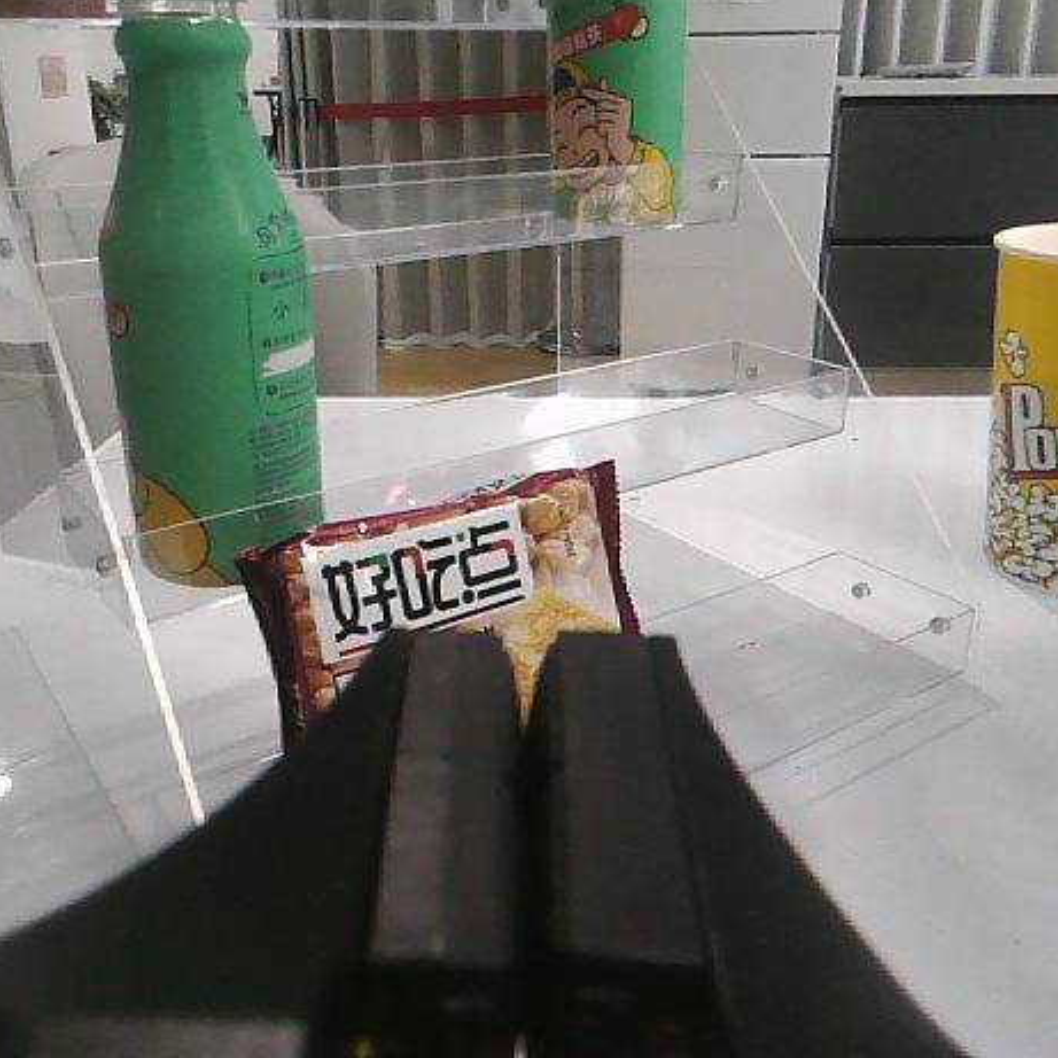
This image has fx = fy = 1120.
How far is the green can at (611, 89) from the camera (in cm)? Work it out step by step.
Real span: about 6.1 cm
Opposite edges: (551, 89), (682, 89)
Span in pixels = 682 - 551 = 131 px
Distance = focal length * real span / span in pixels = 1120 * 6.1 / 131 = 52.2 cm
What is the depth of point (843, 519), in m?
0.690
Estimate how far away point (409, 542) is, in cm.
36.5
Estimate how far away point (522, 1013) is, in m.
0.073
